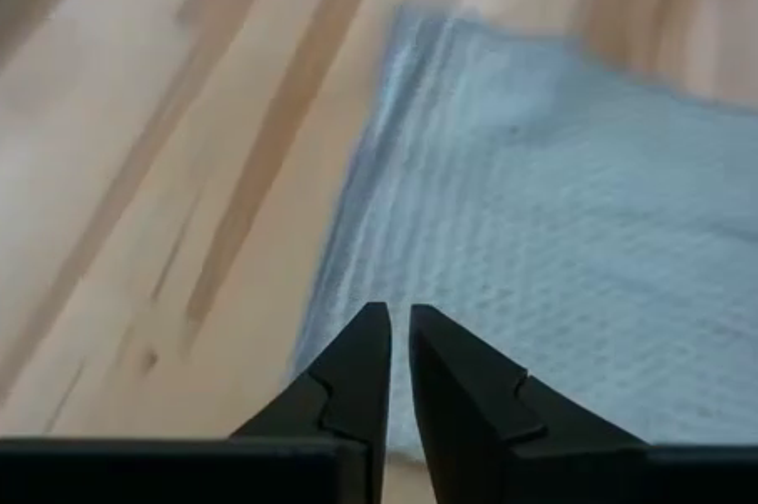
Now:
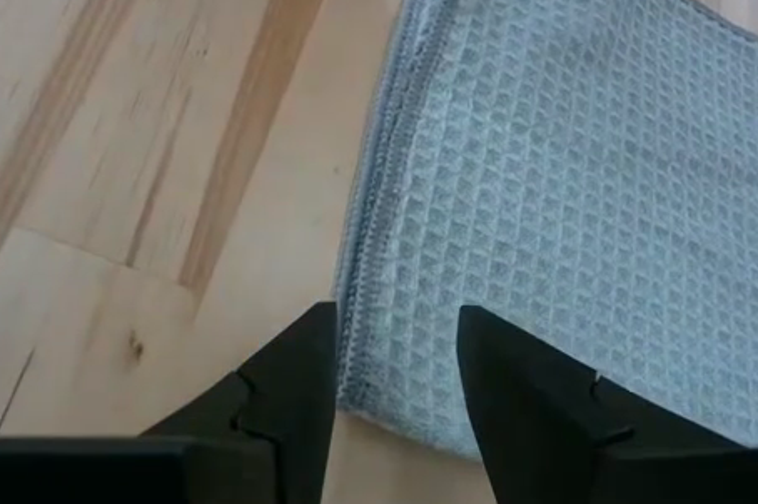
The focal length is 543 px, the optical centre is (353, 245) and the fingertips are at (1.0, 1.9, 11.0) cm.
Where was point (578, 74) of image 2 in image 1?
[518, 153]
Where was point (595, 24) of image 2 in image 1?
[535, 113]
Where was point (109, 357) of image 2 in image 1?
[133, 365]
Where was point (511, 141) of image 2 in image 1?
[453, 209]
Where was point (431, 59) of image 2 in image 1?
[384, 153]
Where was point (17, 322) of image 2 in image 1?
[75, 341]
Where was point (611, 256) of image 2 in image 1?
[552, 298]
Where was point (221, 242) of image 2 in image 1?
[217, 287]
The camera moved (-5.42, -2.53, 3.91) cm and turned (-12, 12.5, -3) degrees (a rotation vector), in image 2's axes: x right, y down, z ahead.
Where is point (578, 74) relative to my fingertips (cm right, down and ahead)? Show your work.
Match in image 1: (518, 153)
Lens distortion: small
With the camera's turn undone = (518, 153) rotated by (12, -12.5, 3) degrees = (408, 42)
Parallax in x = 408 - 578 = -170 px
Pixels from centre = 408 - 353 = 55 px
Depth = (focal length · move right - pixels from centre · move ahead) / parallax = (543 · (-5.42) - 55 · 3.91) / (-170) = (-2943.06 - 215.05) / (-170) = -3158.11 / (-170) = 18.6 cm
Right of the camera = (x - centre x) · depth / focal length = (578 - 353) · 18.6 / 543 = 7.7 cm
Down from the camera = (y - centre y) · depth / focal length = (74 - 245) · 18.6 / 543 = -5.9 cm
Offset = (right, down, depth) - fingertips = (7.7, -5.9, 18.6) - (1.0, 1.9, 11.0) = (6.7, -7.8, 7.6) cm
Would the fingertips close on that exact spot? no
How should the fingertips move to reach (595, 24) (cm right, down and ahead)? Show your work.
Match in image 1: (535, 113)
Lens distortion: small
With the camera's turn undone = (535, 113) rotated by (12, -12.5, 3) degrees = (428, 1)
Parallax in x = 428 - 595 = -167 px
Pixels from centre = 428 - 353 = 75 px
Depth = (focal length · move right - pixels from centre · move ahead) / parallax = (543 · (-5.42) - 75 · 3.91) / (-167) = (-2943.06 - 293.25) / (-167) = -3236.31 / (-167) = 19.4 cm
Right of the camera = (x - centre x) · depth / focal length = (595 - 353) · 19.4 / 543 = 8.6 cm
Down from the camera = (y - centre y) · depth / focal length = (24 - 245) · 19.4 / 543 = -7.9 cm
Offset = (right, down, depth) - fingertips = (8.6, -7.9, 19.4) - (1.0, 1.9, 11.0) = (7.6, -9.8, 8.4) cm
Would the fingertips close on that exact spot? no
